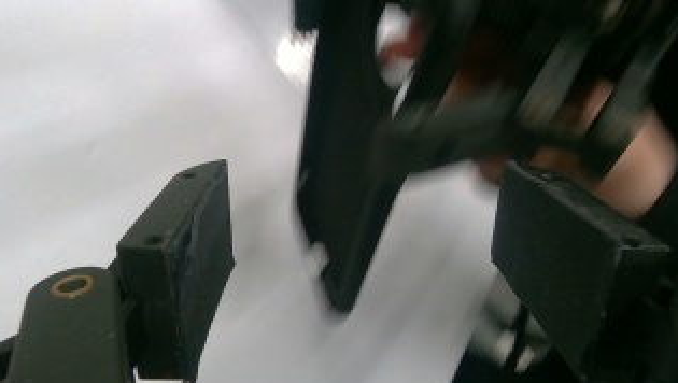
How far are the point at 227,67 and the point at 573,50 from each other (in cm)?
22.5

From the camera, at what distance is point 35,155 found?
0.690ft

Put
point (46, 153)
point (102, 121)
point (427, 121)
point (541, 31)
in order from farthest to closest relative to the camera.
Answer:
1. point (102, 121)
2. point (46, 153)
3. point (541, 31)
4. point (427, 121)

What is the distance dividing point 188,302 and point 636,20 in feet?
0.555

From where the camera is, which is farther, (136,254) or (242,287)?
(242,287)

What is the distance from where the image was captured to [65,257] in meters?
0.199

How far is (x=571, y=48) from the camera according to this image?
0.502 feet

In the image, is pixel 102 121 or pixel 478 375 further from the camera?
pixel 478 375

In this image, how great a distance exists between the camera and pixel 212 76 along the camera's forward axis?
30.2 cm

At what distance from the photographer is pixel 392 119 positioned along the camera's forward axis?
0.127 m

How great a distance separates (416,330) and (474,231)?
0.129 m

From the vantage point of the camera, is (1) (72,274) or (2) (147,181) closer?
(1) (72,274)

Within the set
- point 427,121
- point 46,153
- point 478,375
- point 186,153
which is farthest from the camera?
point 478,375

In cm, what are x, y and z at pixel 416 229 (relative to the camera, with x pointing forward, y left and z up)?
(36.0, -5.8, -2.9)

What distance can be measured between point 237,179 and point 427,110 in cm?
17.0

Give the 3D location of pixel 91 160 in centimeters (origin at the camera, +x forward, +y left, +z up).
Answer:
(22.7, 12.4, 1.6)

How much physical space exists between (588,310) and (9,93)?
9.95 inches

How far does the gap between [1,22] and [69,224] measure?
0.117 metres

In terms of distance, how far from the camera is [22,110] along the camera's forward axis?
8.51 inches

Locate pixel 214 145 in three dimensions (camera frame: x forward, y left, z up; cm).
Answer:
(27.8, 7.6, 2.8)

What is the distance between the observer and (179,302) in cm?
7.3

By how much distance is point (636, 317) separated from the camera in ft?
0.246

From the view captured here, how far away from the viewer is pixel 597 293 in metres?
0.076
